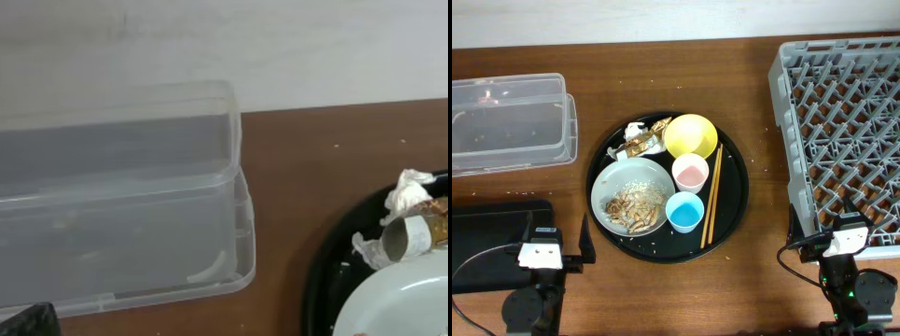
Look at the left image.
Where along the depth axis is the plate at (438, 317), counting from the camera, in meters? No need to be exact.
0.28 m

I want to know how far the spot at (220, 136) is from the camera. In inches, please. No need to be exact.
18 in

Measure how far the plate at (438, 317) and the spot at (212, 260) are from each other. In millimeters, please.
164 mm

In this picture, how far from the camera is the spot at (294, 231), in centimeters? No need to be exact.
39 cm

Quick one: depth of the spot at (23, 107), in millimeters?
642 mm

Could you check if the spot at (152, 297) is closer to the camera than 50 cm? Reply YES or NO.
YES

